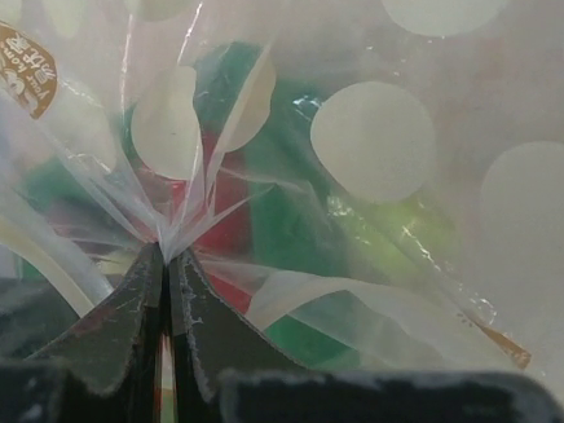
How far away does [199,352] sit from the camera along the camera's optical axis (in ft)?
0.258

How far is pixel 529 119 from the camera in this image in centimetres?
22.0

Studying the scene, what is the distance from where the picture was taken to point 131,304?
0.097 m

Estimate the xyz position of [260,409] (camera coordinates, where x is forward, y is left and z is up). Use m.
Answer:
(0.033, 0.001, -0.011)

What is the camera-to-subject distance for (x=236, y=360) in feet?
0.256

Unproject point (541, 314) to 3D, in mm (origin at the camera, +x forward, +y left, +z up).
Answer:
(217, -90, -36)

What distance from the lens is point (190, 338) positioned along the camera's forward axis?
0.085 metres

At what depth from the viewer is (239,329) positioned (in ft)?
0.296

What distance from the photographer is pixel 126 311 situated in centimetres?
9.4

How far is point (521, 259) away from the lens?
22.1cm

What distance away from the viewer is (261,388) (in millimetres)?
34

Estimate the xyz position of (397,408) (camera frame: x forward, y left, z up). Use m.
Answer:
(0.034, -0.006, -0.011)
